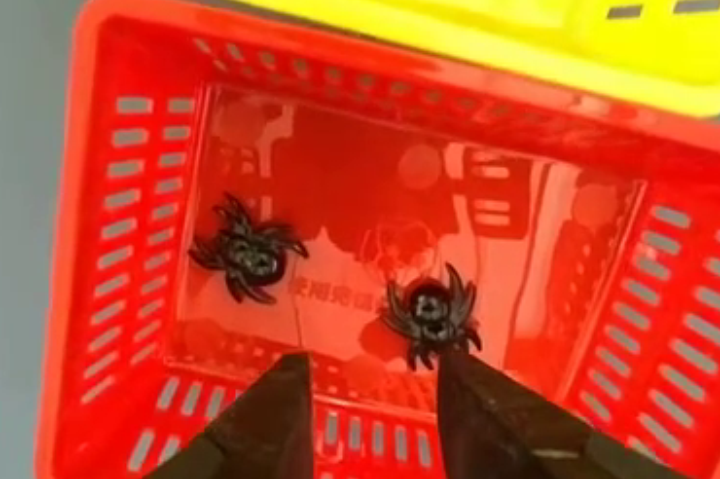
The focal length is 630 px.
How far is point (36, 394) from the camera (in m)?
0.208
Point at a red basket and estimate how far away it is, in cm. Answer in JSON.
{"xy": [645, 226], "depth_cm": 17.2}
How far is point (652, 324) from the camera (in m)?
0.164
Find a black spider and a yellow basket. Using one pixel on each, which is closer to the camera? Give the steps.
Black spider: pixel (427, 312), depth ≈ 18.5 cm
Yellow basket: pixel (639, 20), depth ≈ 14.3 cm
Compare the depths: 14.3 < 18.5
Closer to the camera: yellow basket
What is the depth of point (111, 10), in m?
0.114
